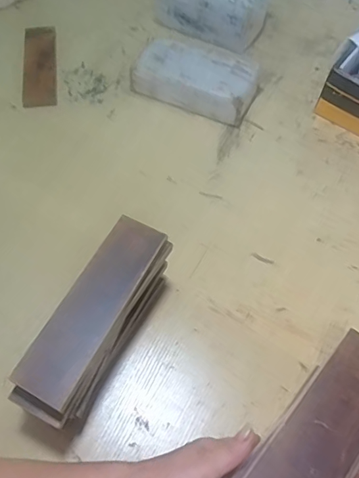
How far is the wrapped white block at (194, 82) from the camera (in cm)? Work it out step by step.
Endpoints: (138, 57), (254, 99)
Physical span ≈ 21.8 cm
Span in pixels = √((254 − 138)² + (99 − 57)²) = 123 px
Focal length ≈ 440 px
Distance from the camera = focal length × physical span / span in pixels = 440 × 21.8 / 123 = 78.0 cm
